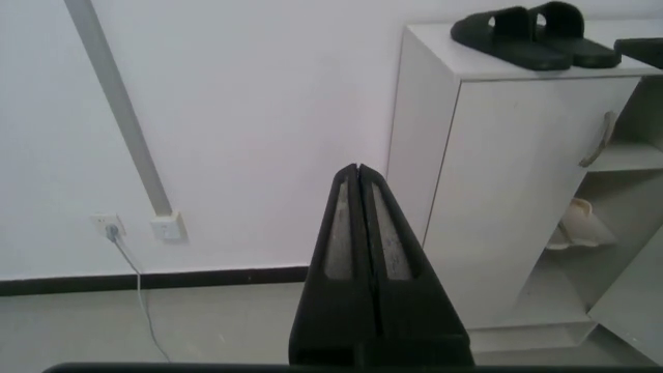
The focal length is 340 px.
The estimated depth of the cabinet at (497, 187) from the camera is 50 cm.
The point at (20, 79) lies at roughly 60 cm from the camera.
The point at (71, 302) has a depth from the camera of 93 cm.
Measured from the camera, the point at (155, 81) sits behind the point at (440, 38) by 12 cm.
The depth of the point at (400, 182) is 67 cm.
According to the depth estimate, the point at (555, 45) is 43 cm from the camera.
